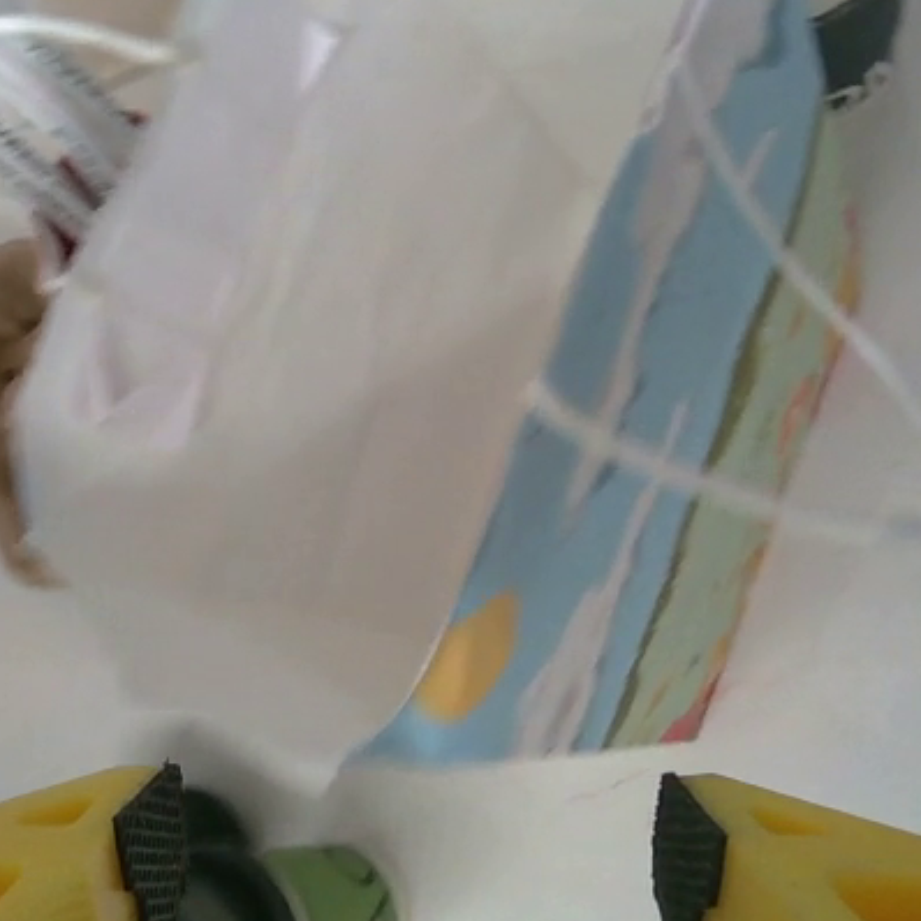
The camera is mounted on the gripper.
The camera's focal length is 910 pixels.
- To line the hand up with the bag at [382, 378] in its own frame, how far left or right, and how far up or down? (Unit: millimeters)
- Move 12 millimeters to the left and 37 millimeters down.
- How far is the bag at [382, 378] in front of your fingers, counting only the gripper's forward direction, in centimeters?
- Still 23.5 centimeters.
